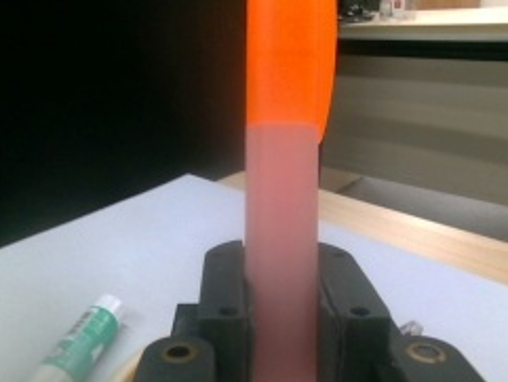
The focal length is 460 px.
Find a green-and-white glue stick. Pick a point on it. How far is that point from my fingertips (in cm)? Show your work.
Where the fingertips would meet: pixel (269, 288), depth ≈ 11.2 cm
Green-and-white glue stick: pixel (64, 368), depth ≈ 26.1 cm
Forward = object depth - fingertip depth = 26.1 - 11.2 = 14.9 cm
Right of the fingertips ≈ -10.5 cm
Down from the fingertips ≈ 5.7 cm
Straight-line distance = sqrt(forward^2 + right^2 + down^2) = sqrt(14.9^2 + (-10.5)^2 + 5.7^2) = 19.1 cm
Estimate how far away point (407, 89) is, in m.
1.411
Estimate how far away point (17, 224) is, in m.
0.639
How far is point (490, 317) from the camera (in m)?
0.299
